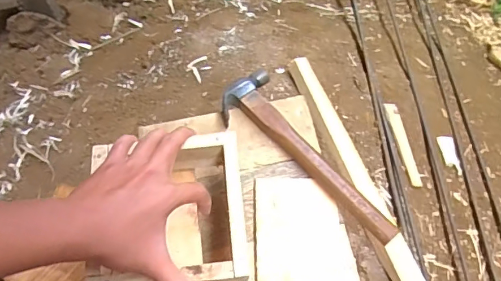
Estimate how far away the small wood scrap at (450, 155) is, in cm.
75.8
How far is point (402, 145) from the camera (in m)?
0.744
